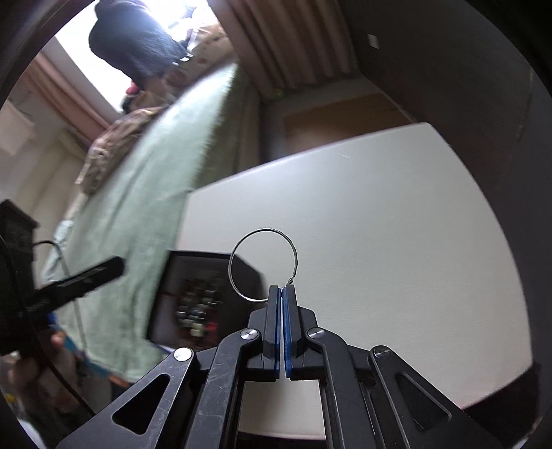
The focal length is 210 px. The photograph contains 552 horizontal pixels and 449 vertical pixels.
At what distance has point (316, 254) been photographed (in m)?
0.237

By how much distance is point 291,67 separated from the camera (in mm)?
1159

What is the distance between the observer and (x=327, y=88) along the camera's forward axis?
1.231 meters

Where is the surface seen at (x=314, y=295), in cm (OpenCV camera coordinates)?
(3.8, 6.1, 21.7)

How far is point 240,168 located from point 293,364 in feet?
2.390

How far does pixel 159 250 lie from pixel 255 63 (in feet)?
4.634

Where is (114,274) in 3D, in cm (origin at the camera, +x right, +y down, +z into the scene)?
(-15.6, 3.4, 15.5)

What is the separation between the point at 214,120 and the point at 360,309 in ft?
2.243

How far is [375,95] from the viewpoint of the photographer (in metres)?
1.013

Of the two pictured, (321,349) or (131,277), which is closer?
(321,349)

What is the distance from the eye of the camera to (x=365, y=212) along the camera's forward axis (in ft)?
0.771

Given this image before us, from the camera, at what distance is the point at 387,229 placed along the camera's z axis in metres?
0.214

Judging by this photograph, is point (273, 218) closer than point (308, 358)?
No

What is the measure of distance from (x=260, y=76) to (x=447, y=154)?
142.2cm

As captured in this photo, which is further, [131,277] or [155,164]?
[155,164]

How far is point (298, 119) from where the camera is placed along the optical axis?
1.134m

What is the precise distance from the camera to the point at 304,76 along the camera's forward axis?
47.92 inches

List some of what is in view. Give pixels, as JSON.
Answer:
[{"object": "thin silver hoop", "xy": [264, 264]}, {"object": "box", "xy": [207, 297]}]
